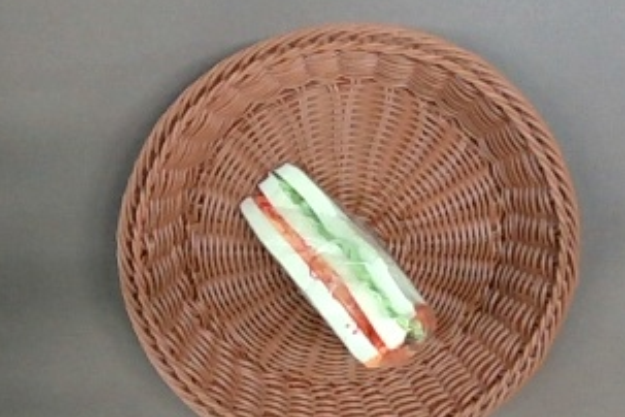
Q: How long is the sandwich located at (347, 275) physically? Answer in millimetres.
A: The estimate for the length of the sandwich located at (347, 275) is 147 millimetres.
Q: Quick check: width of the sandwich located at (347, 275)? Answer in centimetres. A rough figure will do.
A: To fit around the sandwich located at (347, 275), the fingers should spread 5 centimetres.
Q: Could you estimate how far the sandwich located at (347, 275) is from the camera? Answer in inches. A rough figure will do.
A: The distance between the lens and the sandwich located at (347, 275) is 18 inches.
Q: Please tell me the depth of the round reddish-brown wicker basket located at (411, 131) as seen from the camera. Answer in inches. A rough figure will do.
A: In this image, the depth of the round reddish-brown wicker basket located at (411, 131) is roughly 21 inches.
